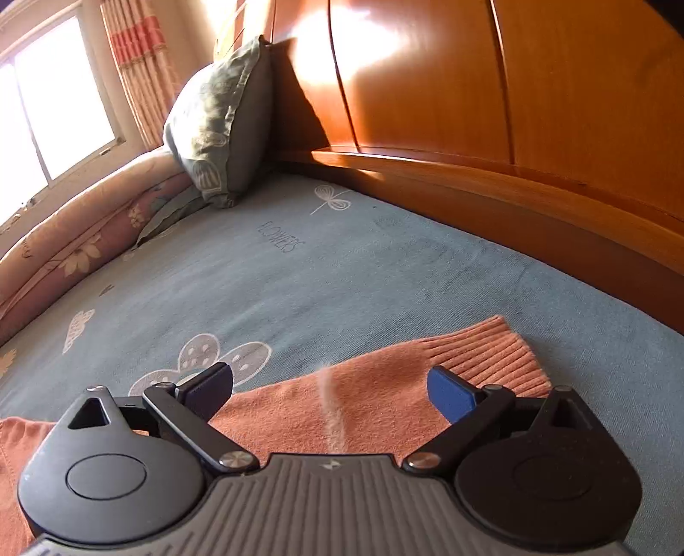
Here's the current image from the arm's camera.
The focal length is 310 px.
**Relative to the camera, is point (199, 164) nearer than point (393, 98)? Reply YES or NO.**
NO

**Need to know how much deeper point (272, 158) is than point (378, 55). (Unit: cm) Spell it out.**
forty centimetres

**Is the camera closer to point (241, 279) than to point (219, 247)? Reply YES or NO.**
YES

